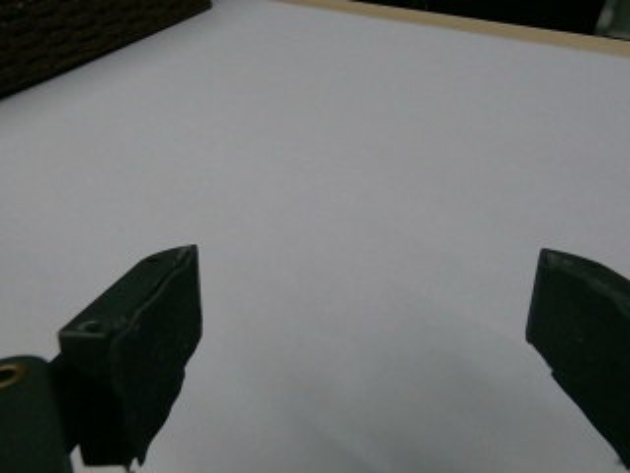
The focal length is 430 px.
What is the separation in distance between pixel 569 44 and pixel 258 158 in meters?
0.309

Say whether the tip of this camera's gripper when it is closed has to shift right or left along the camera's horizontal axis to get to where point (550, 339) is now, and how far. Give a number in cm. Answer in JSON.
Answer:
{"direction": "right", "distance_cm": 3.9}

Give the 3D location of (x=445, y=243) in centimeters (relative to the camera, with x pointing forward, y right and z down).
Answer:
(21.6, 6.7, 0.3)

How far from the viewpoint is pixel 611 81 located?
0.316m

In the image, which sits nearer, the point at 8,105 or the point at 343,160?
the point at 343,160

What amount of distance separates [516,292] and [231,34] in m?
0.385

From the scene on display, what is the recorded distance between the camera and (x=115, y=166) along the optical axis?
28.7cm

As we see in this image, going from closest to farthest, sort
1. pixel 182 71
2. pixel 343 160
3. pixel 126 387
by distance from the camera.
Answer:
pixel 126 387, pixel 343 160, pixel 182 71

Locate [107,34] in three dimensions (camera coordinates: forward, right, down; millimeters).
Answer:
(417, -202, -196)

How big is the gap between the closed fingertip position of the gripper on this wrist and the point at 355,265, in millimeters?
99

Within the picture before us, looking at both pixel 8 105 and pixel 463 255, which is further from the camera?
pixel 8 105

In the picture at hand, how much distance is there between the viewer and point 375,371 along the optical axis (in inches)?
6.71

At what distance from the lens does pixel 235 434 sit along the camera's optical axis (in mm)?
157

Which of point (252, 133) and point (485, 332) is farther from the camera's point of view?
point (252, 133)

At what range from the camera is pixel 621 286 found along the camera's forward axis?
76 millimetres

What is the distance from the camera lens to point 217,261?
0.220 metres

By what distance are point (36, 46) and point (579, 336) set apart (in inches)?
17.80

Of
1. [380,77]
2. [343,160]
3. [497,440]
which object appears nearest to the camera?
[497,440]

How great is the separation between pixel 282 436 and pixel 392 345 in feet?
0.185

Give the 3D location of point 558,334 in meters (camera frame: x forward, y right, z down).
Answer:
(0.087, 0.050, 0.020)

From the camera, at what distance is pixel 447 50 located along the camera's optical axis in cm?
37.7

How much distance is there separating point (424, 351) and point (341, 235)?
7.7cm

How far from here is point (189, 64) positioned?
0.397 metres

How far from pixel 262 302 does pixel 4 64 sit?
0.333 meters

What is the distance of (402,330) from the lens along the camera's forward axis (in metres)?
0.183

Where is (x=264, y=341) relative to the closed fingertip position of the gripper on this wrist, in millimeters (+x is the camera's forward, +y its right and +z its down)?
(72, -32, 39)

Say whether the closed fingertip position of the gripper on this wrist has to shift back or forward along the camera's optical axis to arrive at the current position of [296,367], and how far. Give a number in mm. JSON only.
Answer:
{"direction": "forward", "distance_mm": 63}
